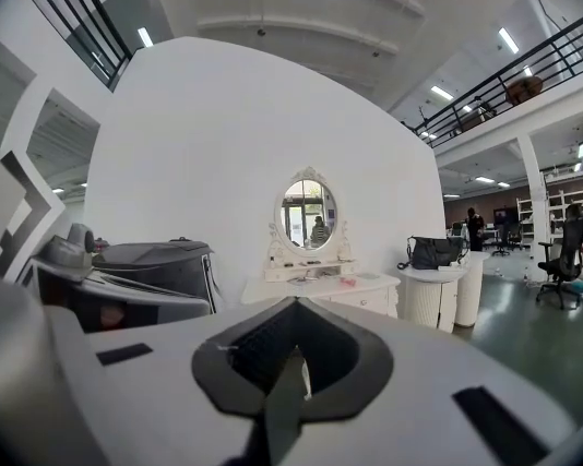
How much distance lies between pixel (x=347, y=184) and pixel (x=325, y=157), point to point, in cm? about 29.1 centimeters
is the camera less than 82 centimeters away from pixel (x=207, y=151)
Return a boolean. false
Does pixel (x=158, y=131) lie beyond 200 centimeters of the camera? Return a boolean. false
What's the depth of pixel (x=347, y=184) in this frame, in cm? about 128.7 centimeters
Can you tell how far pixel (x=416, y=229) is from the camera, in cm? about 143.3 centimeters
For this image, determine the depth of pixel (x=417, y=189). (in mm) about 1434 millimeters
